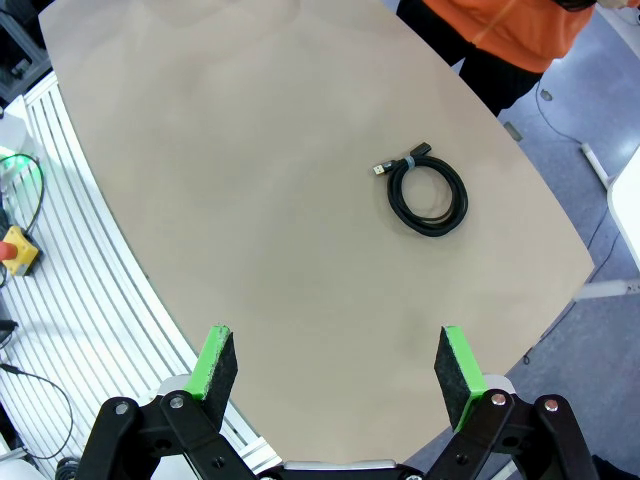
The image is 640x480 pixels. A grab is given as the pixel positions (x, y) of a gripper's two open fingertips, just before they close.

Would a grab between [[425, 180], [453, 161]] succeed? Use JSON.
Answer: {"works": true}

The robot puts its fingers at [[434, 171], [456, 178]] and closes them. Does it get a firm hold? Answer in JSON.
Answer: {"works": false, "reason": "finger_hits_object"}

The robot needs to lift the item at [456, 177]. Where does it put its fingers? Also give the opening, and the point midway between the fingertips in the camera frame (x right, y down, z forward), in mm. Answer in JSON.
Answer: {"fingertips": [[386, 215], [409, 201]], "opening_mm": 42, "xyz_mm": [109, -57, 506]}

